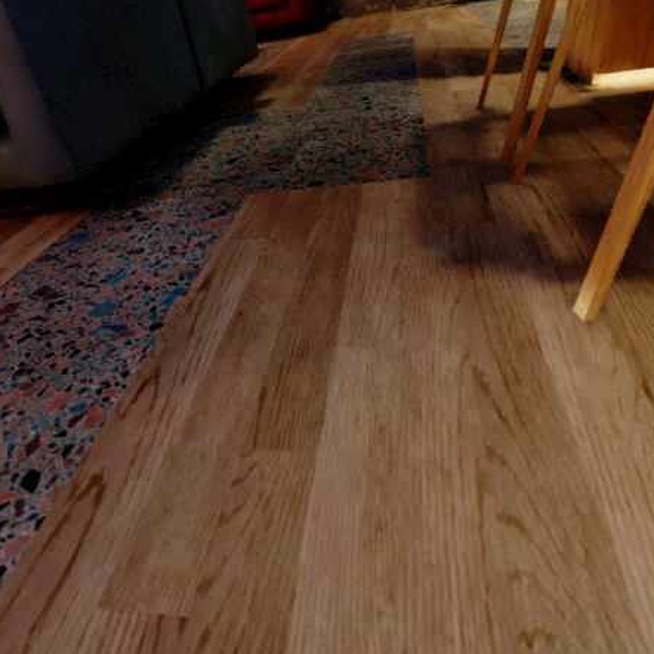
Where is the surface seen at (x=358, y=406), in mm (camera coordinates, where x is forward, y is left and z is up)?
(643, -42, -107)

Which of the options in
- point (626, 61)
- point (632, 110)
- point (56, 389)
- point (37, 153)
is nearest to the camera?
point (56, 389)

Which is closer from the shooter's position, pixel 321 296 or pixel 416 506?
pixel 416 506

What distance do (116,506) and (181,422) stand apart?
0.14 m

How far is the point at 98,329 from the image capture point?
2.91 feet

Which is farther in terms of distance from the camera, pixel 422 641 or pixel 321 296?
pixel 321 296

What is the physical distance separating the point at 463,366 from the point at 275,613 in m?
0.40

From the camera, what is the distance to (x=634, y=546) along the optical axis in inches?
17.9

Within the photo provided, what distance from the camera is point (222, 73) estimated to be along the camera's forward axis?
235 cm

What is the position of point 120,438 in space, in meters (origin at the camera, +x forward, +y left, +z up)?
(0.65, 0.29, -0.16)

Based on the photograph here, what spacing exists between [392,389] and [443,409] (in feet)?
0.24

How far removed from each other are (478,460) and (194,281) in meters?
0.67

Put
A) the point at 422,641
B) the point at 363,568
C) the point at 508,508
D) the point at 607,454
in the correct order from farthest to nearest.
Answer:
the point at 607,454 > the point at 508,508 > the point at 363,568 > the point at 422,641

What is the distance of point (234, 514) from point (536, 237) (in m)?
0.75

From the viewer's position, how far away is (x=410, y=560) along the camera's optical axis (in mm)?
472

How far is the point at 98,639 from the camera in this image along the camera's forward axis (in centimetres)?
45

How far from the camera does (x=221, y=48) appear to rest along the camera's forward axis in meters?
2.33

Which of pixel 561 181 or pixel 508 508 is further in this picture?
pixel 561 181

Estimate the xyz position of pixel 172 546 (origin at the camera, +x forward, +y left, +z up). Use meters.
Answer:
(0.51, 0.17, -0.24)

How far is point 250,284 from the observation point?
0.94 metres

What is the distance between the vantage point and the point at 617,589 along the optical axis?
0.43 m

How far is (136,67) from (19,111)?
1.71ft

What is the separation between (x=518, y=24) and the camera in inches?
121
